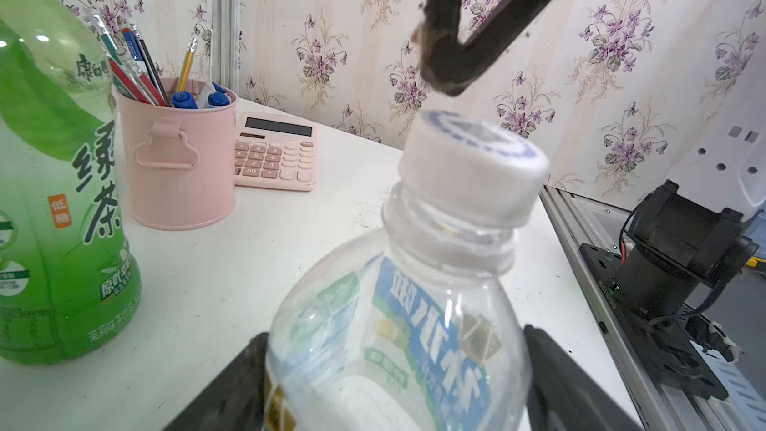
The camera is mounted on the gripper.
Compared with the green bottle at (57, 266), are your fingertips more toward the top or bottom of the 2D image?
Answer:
bottom
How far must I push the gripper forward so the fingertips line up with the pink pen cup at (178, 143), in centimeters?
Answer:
18.0 centimeters
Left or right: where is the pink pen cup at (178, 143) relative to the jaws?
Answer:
left
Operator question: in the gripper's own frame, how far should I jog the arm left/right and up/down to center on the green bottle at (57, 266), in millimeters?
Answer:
left: 181 millimeters / down: 25 millimeters
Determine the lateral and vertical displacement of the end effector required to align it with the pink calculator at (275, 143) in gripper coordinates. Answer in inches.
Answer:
left: 7.4 inches / down: 3.2 inches
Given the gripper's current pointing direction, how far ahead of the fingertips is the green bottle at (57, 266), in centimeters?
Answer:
6.0 centimeters
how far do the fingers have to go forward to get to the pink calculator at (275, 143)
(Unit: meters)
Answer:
0.363 meters
